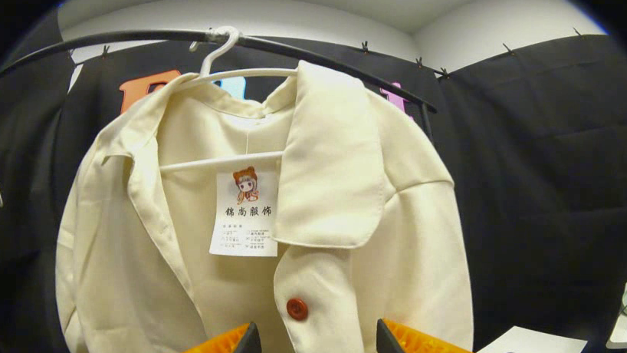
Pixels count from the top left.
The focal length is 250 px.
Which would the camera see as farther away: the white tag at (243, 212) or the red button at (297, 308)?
The white tag
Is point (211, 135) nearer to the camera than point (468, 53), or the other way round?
Point (211, 135)
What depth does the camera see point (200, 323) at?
16.2 centimeters
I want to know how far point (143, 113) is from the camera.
17.2 centimeters
